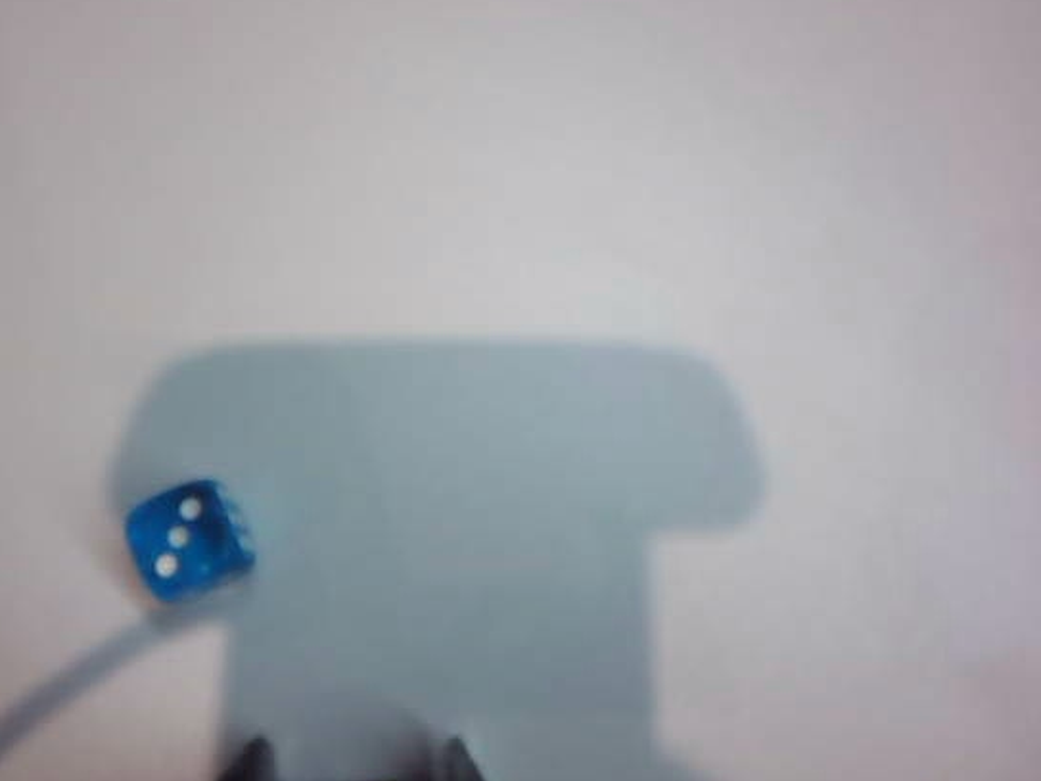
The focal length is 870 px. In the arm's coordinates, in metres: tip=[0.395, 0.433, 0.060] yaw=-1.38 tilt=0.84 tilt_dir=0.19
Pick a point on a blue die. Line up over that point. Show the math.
Blue die: pixel (186, 534)
Spot straight below the gripper: (367, 729)
Error right in the image ≈ -0.021 m
Error up in the image ≈ 0.021 m
Image right, in the arm's axes = (cos(yaw), sin(yaw)) = (cos(-1.38), sin(-1.38)) = (0.190, -0.982)
Image up, in the arm's axes = (-sin(yaw), cos(yaw)) = (0.982, 0.190)
Move = error right * image right + error up * image up = -0.021 * (0.190, -0.982) + 0.021 * (0.982, 0.190) = (0.017, 0.025) m
Target = tip + move = (0.395, 0.433) + (0.017, 0.025) = (0.412, 0.458) m
Length of the move = sqrt(0.017^2 + 0.025^2) = 0.030 m
Lined up to begin with (within 0.02 m)? 0.030 >= 0.02, so no
